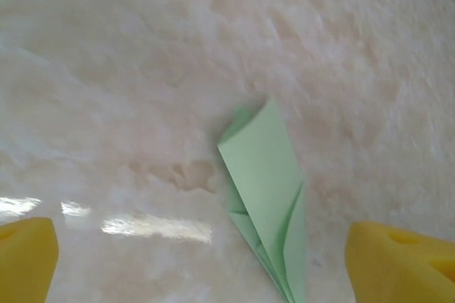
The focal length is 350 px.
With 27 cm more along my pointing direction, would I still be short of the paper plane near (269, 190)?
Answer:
no
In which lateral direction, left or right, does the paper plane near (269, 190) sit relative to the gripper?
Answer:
From what I can see, right.
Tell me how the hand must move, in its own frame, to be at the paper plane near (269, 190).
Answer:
Move 6.3 cm right, 13.9 cm down and 19.0 cm forward.
